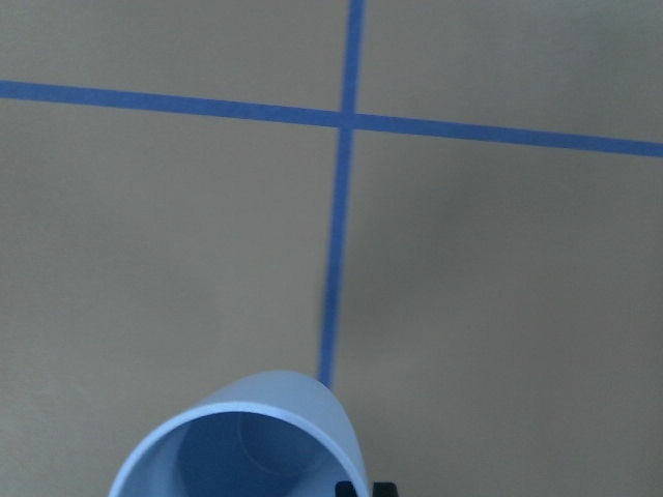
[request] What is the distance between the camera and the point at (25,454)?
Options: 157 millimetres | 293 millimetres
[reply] 293 millimetres
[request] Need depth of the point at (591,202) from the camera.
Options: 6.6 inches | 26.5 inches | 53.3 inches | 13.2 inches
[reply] 13.2 inches
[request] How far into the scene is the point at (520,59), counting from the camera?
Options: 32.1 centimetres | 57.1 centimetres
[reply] 32.1 centimetres
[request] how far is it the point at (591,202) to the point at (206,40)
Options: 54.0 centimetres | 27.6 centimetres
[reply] 27.6 centimetres
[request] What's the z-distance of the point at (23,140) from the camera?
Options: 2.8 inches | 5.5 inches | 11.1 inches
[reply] 11.1 inches
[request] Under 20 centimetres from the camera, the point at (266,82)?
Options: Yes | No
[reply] No
